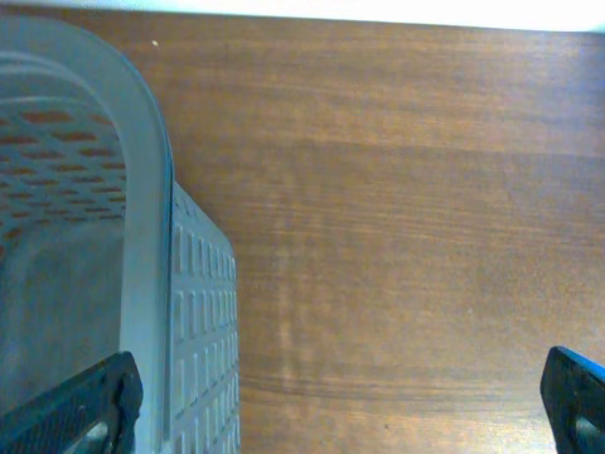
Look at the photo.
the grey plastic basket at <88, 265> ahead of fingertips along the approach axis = 296 millimetres.
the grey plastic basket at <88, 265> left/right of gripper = Left.
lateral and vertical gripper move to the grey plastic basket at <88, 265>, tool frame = Left by 270 millimetres; down by 152 millimetres.
